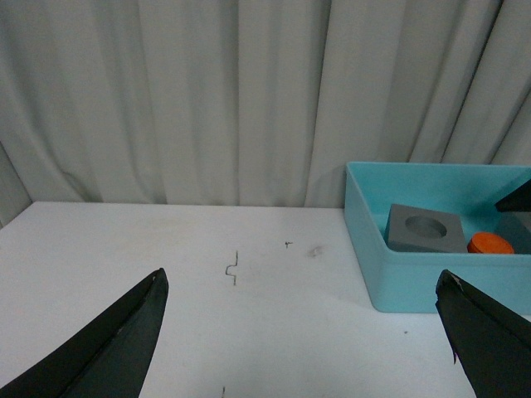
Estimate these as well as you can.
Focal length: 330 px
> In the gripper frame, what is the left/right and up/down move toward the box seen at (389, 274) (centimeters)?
Right by 13.1 centimeters / down by 18.5 centimeters
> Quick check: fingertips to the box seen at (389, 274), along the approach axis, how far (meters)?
~0.204 meters
